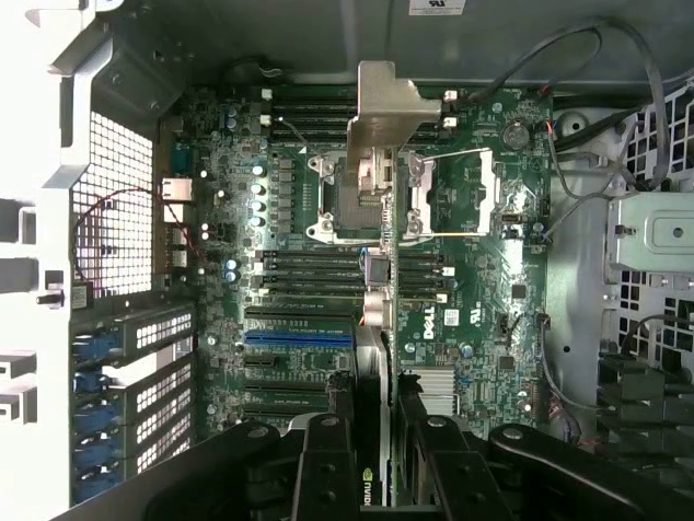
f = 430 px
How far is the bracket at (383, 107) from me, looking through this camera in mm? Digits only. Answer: 116
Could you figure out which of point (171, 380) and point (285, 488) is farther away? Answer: point (171, 380)
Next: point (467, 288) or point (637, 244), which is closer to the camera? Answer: point (637, 244)
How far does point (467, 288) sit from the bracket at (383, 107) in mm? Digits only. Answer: 255
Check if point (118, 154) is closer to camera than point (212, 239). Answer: yep
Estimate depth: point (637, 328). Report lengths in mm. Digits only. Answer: 326
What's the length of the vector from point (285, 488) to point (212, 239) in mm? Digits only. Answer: 283
